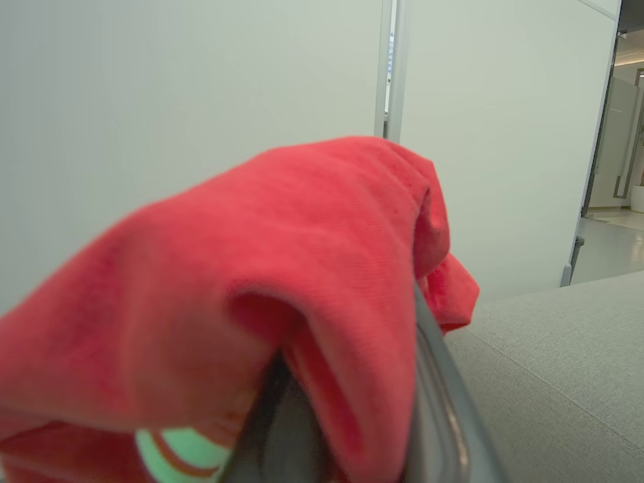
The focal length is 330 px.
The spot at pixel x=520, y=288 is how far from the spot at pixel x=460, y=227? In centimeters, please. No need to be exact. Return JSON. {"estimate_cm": 44}
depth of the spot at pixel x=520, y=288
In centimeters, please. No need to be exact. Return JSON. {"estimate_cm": 121}
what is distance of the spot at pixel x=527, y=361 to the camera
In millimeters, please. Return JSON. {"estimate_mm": 502}
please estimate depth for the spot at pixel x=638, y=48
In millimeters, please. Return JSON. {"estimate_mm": 3384}
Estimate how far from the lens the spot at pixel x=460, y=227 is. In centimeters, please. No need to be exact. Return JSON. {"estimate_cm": 103}
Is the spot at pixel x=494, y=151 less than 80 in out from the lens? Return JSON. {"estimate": true}
